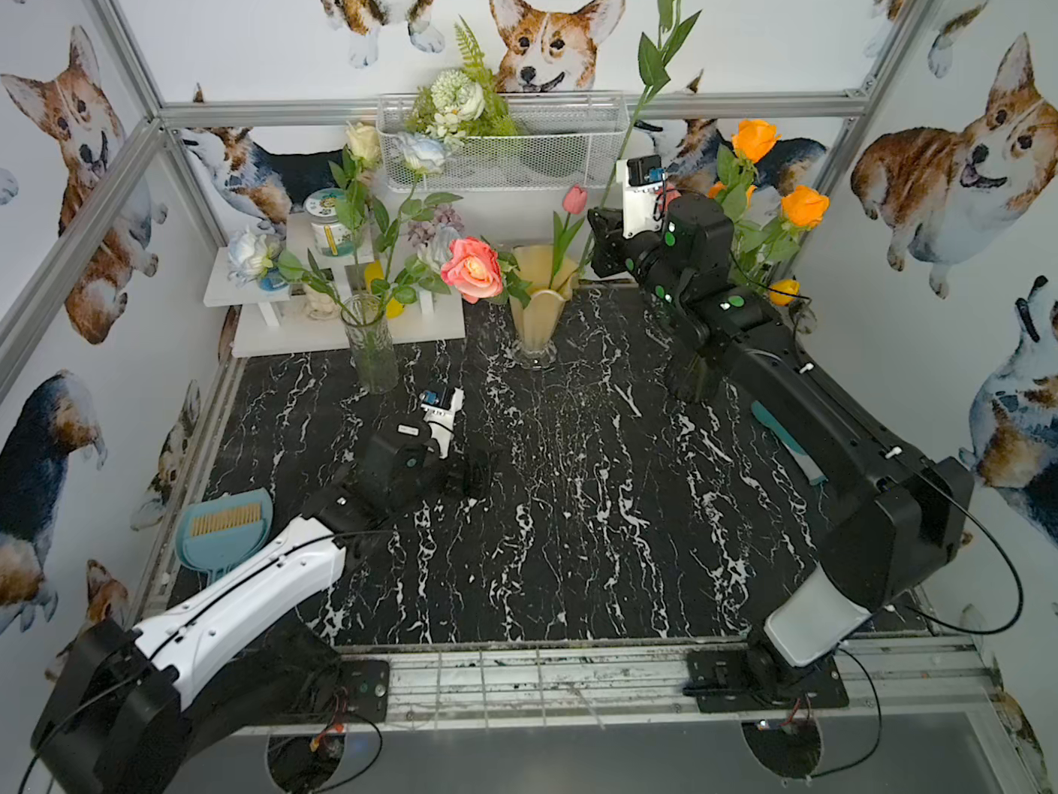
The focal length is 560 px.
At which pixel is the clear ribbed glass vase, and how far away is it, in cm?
(377, 366), 101.1 cm
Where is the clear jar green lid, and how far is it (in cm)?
(329, 233), 93.3 cm
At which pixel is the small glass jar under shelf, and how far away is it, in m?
(315, 306), 1.174 m
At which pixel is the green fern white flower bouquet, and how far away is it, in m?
(464, 102), 0.789 m
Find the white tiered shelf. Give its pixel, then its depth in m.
(325, 285), 0.890 m
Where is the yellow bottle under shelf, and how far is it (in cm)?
(394, 309), 115.4 cm
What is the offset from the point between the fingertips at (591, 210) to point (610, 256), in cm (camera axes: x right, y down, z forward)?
1.1, 7.3, -7.3
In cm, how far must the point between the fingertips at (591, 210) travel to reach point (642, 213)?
10.9
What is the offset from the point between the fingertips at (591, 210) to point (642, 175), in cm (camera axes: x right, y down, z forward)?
3.3, -1.0, -13.2
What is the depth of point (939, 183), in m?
0.84
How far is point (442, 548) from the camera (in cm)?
87.9
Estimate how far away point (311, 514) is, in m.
0.57
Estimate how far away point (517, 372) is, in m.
1.10
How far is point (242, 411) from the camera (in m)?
1.05
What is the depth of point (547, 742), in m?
0.74
